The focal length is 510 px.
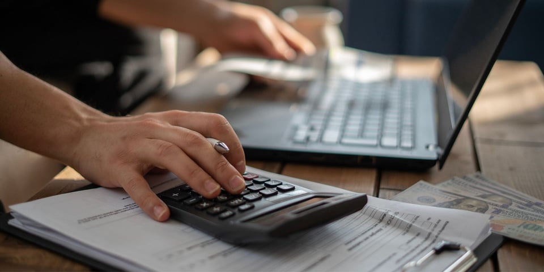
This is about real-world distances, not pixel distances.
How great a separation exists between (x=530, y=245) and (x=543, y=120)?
0.51 m

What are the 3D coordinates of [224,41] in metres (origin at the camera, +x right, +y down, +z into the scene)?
(-0.12, -0.23, 1.25)

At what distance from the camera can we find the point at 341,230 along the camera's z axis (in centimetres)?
51

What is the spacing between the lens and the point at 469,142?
85 cm

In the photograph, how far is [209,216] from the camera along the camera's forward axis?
19.0 inches

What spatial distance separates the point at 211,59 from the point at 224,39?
0.16m

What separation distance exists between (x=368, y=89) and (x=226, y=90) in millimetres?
299

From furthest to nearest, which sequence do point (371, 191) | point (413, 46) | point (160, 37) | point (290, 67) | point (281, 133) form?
1. point (413, 46)
2. point (160, 37)
3. point (290, 67)
4. point (281, 133)
5. point (371, 191)

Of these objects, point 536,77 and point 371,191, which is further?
point 536,77

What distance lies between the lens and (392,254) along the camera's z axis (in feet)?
1.52

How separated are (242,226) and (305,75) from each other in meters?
0.70

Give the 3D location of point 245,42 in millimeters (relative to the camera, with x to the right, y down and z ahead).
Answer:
(-65, -224, 1229)

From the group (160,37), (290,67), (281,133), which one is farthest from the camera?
(160,37)

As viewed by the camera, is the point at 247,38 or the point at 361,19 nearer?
the point at 247,38

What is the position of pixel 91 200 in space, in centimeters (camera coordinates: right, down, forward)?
(-19, 7, 55)

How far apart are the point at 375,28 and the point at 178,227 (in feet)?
7.58

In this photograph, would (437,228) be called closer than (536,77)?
Yes

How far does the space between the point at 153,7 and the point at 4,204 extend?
2.42 ft

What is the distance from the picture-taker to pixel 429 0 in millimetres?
2195

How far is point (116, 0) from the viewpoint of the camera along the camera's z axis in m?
1.24

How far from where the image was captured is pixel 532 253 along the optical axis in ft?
1.61

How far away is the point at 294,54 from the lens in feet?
3.98

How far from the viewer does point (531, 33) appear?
1.99 metres
